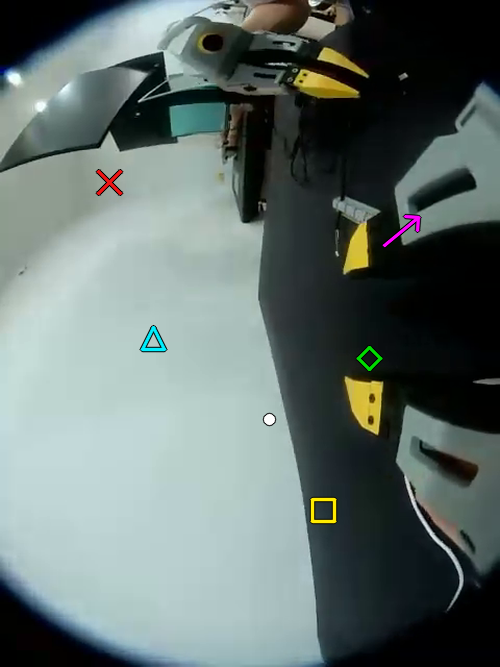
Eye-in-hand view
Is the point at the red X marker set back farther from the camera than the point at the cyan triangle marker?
yep

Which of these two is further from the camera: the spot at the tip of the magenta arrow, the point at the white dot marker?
the point at the white dot marker

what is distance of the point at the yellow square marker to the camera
roughly 229 mm

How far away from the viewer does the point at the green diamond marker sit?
roughly 173 mm

